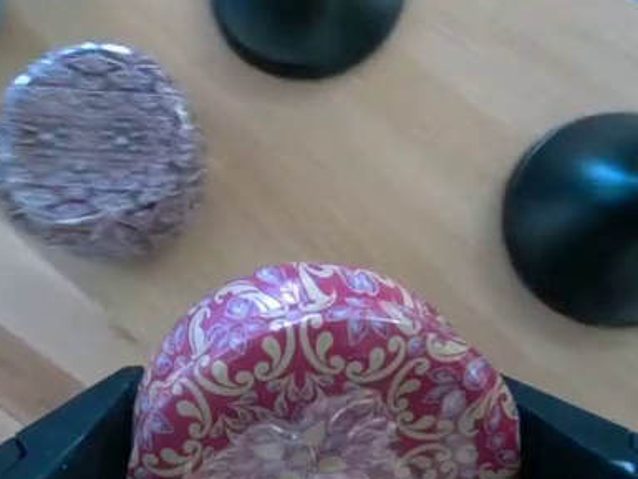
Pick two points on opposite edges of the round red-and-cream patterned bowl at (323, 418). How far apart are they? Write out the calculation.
Real size ≈ 6.0 cm
Edge pixels: (133, 427), (519, 427)
Size in the image = 519 − 133 = 386 px
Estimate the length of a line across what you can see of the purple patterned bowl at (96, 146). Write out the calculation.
Real size ≈ 6.1 cm
Edge pixels: (96, 43), (96, 257)
Size in the image = 257 − 43 = 214 px
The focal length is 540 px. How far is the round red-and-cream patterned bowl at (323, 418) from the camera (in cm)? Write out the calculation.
Depth = focal length × real size ÷ size in the image = 540 × 6.0 ÷ 386 = 8.4 cm
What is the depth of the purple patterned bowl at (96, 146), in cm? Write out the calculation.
Depth = focal length × real size ÷ size in the image = 540 × 6.1 ÷ 214 = 15.4 cm
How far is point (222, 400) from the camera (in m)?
0.080
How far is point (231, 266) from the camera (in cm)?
18.3
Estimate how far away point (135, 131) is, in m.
0.149
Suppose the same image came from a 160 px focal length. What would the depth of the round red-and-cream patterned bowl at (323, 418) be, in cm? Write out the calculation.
Depth = focal length × real size ÷ size in the image = 160 × 6.0 ÷ 386 = 2.5 cm
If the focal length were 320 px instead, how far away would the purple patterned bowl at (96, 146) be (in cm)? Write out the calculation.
Depth = focal length × real size ÷ size in the image = 320 × 6.1 ÷ 214 = 9.1 cm
